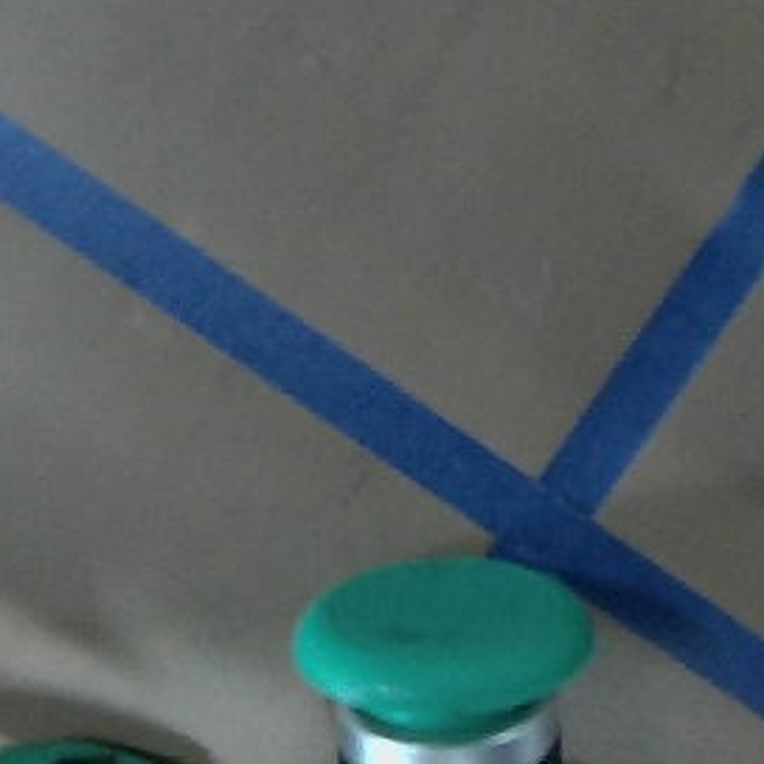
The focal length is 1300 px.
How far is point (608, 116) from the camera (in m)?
0.181
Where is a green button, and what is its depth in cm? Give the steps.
Pixel: (445, 644)
Edge pixels: (293, 650), (591, 650)
Span in the image = 591 − 293 = 298 px
Actual span ≈ 3.8 cm
Distance = focal length × actual span ÷ span in the image = 1300 × 3.8 ÷ 298 = 16.6 cm
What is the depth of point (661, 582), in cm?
18.9
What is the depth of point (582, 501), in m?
0.187
